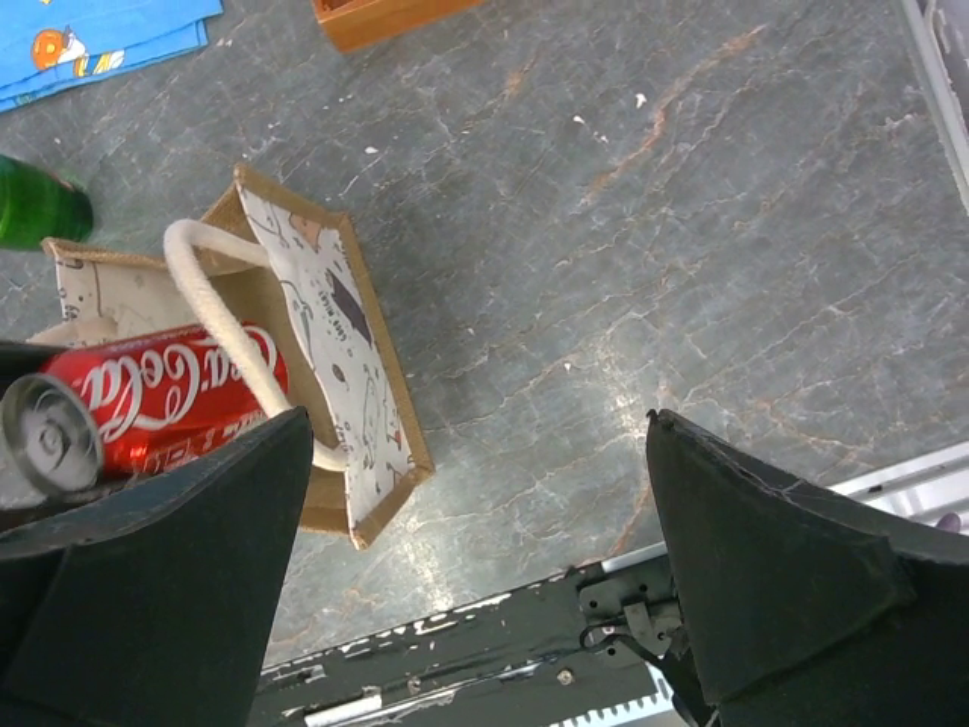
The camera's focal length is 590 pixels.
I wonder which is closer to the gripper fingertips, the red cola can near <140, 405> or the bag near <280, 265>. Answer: The red cola can.
